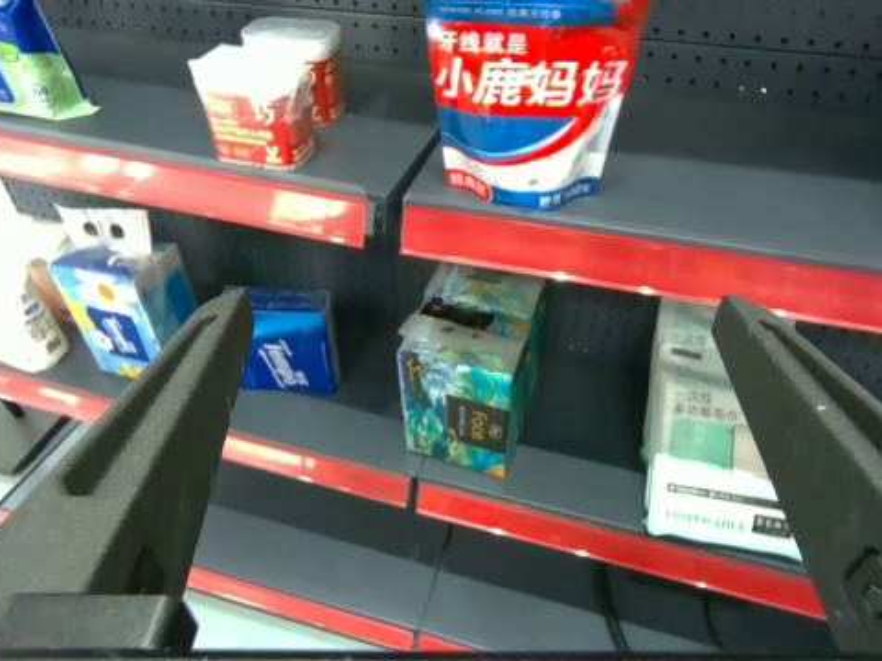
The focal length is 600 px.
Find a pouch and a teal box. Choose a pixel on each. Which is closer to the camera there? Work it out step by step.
Pouch: pixel (526, 92), depth ≈ 42.0 cm
Teal box: pixel (471, 377), depth ≈ 62.9 cm
Compare the depths: 42.0 < 62.9
Closer: pouch
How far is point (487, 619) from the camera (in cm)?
93.7
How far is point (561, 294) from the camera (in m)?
0.850
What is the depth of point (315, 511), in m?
1.055
